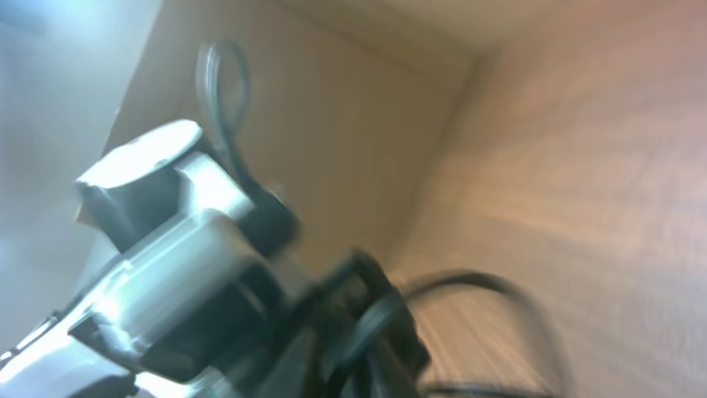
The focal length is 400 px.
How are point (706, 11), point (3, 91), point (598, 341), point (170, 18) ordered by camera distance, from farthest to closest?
1. point (3, 91)
2. point (170, 18)
3. point (706, 11)
4. point (598, 341)

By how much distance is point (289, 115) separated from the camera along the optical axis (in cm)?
95.9

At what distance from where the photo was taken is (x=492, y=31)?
842mm

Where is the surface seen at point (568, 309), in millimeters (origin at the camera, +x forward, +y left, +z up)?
(388, -208, -107)

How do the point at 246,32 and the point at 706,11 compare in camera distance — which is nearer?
the point at 706,11

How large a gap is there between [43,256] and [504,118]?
1948 mm

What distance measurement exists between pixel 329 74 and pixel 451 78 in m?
0.30

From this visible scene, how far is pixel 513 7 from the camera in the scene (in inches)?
29.27

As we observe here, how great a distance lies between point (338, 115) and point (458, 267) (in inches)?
19.83

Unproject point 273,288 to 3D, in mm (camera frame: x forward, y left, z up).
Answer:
(128, 26, -29)

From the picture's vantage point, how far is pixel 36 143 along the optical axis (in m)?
1.65

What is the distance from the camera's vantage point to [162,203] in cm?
17.8

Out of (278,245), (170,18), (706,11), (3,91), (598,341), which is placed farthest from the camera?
(3,91)

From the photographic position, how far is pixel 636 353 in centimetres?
30.9

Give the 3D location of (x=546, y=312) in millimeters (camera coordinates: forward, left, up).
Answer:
(414, -199, -118)

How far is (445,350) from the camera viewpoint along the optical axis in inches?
22.04

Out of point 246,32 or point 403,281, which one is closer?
point 403,281

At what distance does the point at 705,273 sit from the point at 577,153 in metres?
0.21

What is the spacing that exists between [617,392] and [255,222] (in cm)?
33.4

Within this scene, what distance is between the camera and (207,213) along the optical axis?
11.4cm

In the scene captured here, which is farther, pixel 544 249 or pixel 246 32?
pixel 246 32

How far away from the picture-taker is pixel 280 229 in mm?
124

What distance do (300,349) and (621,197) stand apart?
0.41m
